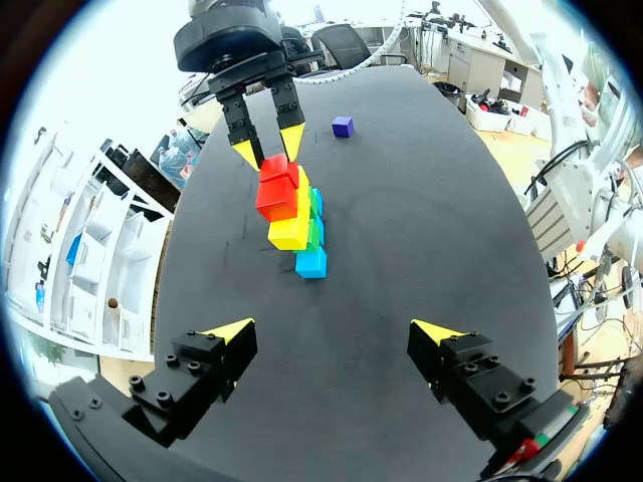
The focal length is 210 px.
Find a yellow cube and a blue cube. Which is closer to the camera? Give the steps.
Yellow cube: pixel (288, 233), depth ≈ 19.5 cm
Blue cube: pixel (311, 263), depth ≈ 24.0 cm
Comparison: 19.5 < 24.0
Closer: yellow cube
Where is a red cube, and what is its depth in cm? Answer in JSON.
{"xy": [275, 205], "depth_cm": 17.9}
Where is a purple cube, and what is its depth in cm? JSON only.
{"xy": [343, 125], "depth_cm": 34.2}
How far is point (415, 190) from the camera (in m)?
0.290
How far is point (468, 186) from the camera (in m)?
0.275
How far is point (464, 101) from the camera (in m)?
1.305
